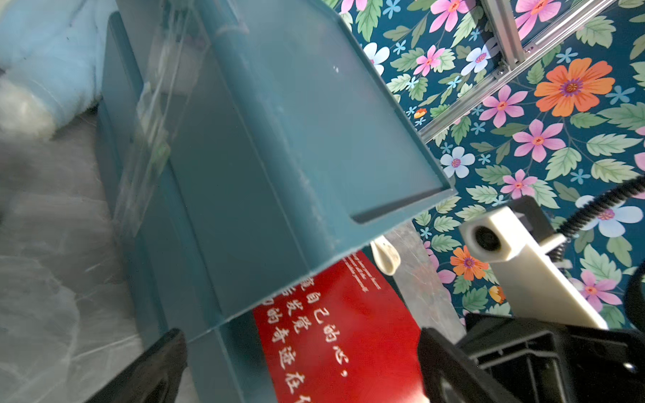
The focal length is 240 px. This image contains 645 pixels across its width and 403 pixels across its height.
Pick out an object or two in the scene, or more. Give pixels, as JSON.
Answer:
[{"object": "red postcard", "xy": [335, 341]}]

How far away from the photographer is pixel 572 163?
58.1cm

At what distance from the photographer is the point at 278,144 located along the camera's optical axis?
75 millimetres

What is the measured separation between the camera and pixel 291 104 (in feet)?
0.30

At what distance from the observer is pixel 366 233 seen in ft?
0.26

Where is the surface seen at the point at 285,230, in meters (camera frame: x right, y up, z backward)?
(-0.011, -0.008, -0.072)

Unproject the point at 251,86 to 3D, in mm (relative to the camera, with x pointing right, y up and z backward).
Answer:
(-24, 36, -80)

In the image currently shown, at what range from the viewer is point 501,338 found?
0.15 m

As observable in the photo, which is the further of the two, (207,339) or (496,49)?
(496,49)

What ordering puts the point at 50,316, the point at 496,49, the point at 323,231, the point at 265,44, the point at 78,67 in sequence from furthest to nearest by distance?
the point at 496,49, the point at 78,67, the point at 50,316, the point at 265,44, the point at 323,231

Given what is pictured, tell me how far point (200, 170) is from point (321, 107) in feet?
0.20

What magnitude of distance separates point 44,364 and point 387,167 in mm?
261

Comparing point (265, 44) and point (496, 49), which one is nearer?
point (265, 44)

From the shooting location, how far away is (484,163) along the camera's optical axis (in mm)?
696

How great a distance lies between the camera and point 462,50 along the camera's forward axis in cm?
57.9

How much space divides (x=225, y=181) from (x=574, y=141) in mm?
788

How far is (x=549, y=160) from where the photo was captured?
0.61m

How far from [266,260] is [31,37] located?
286 mm
